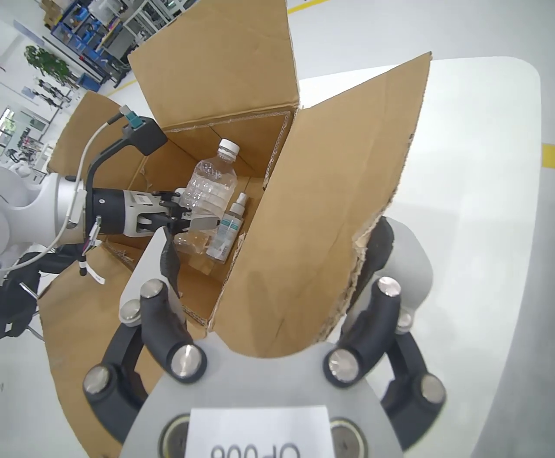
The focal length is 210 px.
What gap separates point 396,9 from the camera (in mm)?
1251

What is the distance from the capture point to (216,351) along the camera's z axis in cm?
6.1

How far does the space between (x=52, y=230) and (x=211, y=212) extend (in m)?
0.170

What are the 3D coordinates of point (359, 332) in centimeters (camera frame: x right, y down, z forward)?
(3.0, 3.6, 6.5)

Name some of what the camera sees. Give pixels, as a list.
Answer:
- small spray bottle (228,233)

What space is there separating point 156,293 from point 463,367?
295 millimetres

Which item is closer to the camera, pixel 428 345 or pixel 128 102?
pixel 428 345

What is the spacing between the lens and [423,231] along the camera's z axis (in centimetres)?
25.1

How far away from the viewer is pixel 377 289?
7.4cm

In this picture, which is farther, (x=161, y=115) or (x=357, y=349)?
(x=161, y=115)

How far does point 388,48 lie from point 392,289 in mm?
1693

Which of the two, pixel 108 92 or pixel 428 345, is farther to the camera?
pixel 108 92

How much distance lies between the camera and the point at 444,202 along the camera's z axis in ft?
0.814

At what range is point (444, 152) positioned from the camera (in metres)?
0.265

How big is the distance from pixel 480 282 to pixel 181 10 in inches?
215.89

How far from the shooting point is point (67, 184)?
0.206m

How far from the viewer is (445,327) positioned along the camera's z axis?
209mm

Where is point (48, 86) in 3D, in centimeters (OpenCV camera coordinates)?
(-474.0, -298.0, 411.9)
